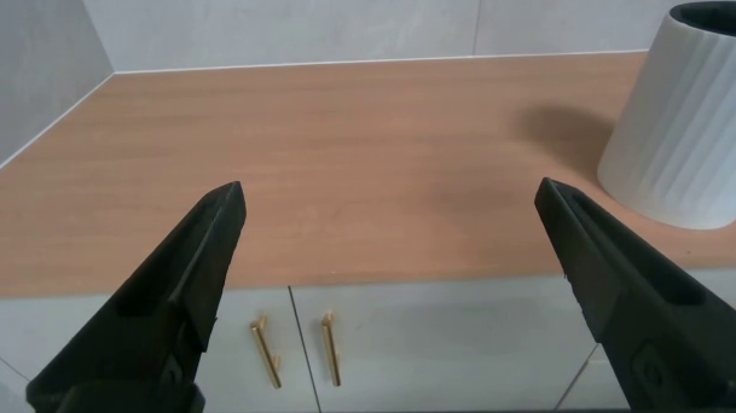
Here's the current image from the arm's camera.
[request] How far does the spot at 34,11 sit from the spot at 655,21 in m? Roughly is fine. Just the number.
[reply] 1.20
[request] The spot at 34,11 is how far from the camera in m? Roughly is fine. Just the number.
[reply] 0.65
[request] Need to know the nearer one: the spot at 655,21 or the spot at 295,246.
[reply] spot at 295,246
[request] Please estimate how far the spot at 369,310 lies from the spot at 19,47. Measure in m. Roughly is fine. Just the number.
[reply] 0.70
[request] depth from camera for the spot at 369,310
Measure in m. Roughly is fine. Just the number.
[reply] 0.44
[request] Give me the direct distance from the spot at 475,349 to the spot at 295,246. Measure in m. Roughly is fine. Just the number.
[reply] 0.29
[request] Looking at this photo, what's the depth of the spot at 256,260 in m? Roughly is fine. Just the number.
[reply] 0.40
